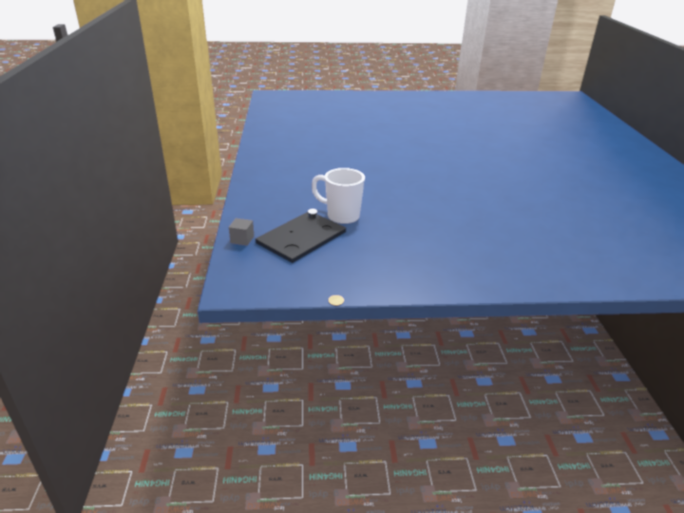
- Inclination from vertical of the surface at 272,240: 89 deg
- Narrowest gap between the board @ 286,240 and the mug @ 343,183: 0.014 m
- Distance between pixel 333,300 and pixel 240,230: 0.248 m
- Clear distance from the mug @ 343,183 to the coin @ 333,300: 0.243 m
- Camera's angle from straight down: 56 deg
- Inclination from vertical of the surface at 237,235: 0 deg
